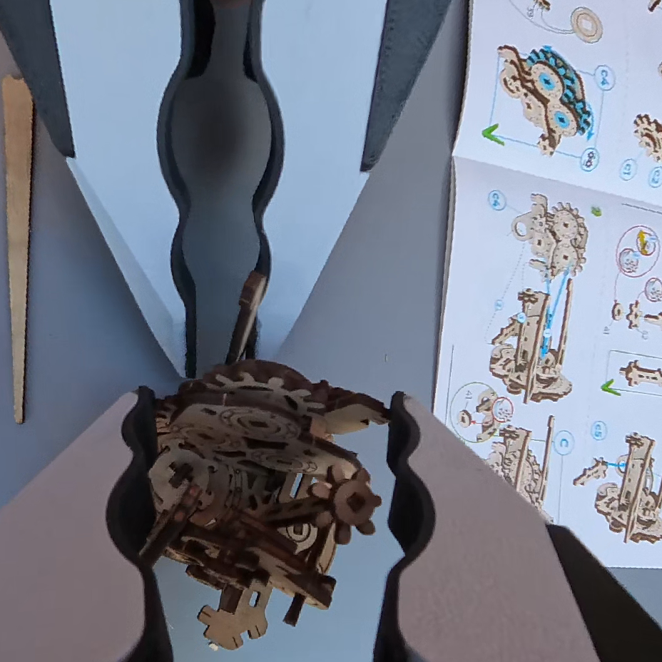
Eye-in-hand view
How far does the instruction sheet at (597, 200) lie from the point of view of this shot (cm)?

26.1 cm

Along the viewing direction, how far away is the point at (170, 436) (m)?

0.141 m

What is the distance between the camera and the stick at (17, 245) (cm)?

17.3 cm

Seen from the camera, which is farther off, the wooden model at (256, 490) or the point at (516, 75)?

The point at (516, 75)

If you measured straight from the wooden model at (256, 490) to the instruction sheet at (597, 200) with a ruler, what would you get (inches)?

7.8 in

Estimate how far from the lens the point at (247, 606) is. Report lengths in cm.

13.5 cm

